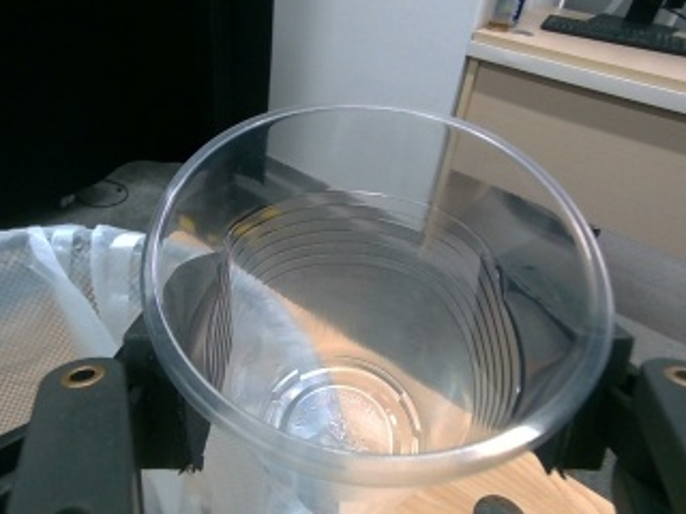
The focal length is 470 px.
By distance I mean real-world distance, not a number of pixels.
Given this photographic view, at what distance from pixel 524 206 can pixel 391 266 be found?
0.058m

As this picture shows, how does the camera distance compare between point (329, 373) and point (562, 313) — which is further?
point (329, 373)

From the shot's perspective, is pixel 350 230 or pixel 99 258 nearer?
pixel 350 230

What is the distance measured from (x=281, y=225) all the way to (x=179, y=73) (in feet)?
5.734

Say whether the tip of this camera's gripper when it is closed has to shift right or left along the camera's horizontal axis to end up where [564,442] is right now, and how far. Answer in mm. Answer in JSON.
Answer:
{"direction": "right", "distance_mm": 34}

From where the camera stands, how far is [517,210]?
10.0cm

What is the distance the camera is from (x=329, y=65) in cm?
164.8

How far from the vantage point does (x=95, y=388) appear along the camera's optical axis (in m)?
0.062

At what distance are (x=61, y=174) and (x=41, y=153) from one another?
0.111 metres

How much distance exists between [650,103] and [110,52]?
1.583 meters

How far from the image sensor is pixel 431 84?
145.5cm

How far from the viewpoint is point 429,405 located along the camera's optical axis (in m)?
0.152

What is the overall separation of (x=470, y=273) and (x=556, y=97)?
4.372 feet

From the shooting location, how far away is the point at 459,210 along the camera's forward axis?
0.120 metres

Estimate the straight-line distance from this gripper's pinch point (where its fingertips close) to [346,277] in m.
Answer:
0.041

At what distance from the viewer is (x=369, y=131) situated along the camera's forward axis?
108 mm

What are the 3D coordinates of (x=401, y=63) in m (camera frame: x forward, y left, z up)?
(1.479, -0.185, 0.612)

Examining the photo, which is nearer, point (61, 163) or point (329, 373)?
point (329, 373)

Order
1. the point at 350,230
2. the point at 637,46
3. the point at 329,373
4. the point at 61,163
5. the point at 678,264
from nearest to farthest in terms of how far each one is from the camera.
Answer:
the point at 350,230 → the point at 329,373 → the point at 637,46 → the point at 61,163 → the point at 678,264

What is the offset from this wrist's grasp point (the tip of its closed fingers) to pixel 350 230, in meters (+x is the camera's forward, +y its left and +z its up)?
(0.026, 0.000, 0.014)

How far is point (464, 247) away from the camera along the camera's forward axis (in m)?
0.125

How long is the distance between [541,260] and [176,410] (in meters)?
0.073

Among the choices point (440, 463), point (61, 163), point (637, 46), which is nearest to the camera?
point (440, 463)

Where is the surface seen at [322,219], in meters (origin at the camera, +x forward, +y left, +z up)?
(0.134, 0.006, 0.011)

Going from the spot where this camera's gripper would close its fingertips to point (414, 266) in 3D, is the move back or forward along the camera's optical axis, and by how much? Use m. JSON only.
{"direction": "forward", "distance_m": 0.032}

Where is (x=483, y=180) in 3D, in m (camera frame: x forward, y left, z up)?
(0.106, -0.031, 0.017)

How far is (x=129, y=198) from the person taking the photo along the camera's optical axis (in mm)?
1878
